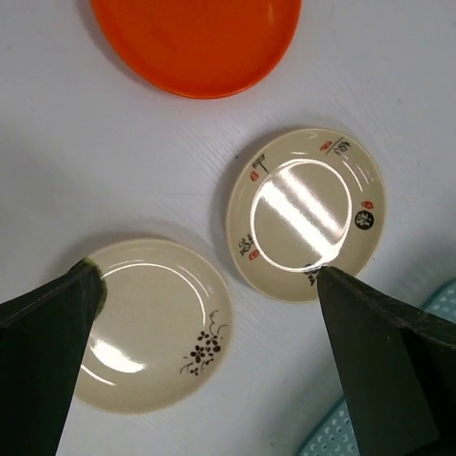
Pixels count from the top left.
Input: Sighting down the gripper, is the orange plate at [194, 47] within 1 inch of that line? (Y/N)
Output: Y
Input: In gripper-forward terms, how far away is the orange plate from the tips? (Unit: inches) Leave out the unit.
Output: 7.5
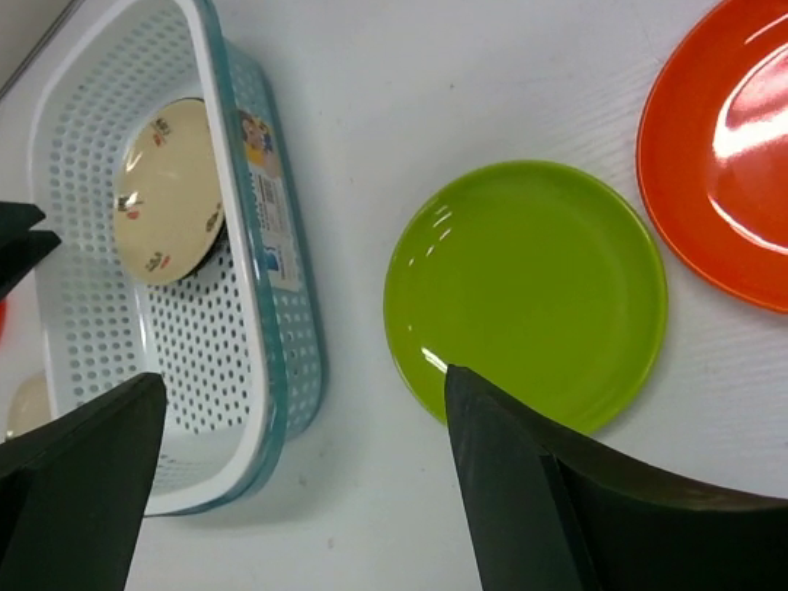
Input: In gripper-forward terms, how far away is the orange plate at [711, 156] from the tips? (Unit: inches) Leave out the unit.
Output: 5.1
